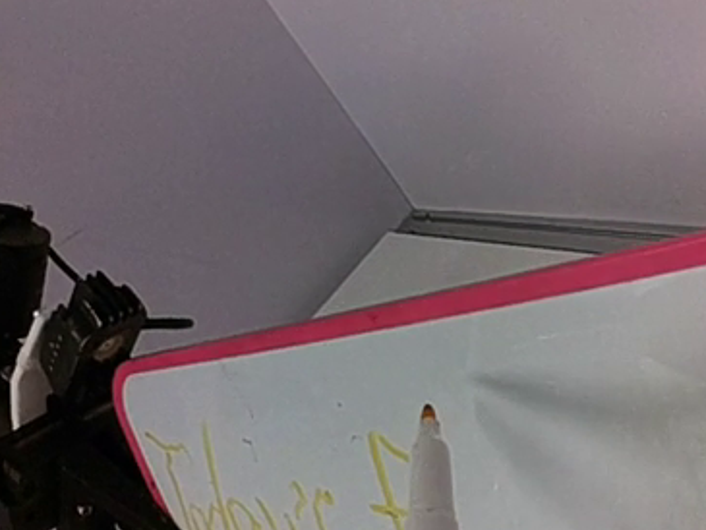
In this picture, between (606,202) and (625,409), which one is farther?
(606,202)

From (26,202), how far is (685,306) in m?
0.636

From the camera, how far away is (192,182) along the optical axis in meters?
0.707

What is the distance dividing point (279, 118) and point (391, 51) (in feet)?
0.551

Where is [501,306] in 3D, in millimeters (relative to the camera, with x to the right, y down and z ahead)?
(33, 9, 145)

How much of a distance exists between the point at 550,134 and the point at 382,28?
7.81 inches

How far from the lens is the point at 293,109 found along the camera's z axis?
2.495ft

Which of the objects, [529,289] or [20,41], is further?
[20,41]

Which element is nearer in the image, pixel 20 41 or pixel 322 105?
pixel 20 41

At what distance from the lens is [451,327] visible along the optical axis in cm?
15.5

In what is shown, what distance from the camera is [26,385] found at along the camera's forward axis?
268 mm

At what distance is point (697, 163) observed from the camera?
477 millimetres

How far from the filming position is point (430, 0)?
0.559 meters

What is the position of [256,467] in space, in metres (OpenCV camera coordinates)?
(-0.033, 0.067, 0.216)

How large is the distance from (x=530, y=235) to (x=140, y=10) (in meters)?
0.472

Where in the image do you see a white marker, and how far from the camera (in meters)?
(422, 515), 0.105 meters

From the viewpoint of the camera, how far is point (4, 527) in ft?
0.850

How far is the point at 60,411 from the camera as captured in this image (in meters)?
0.283
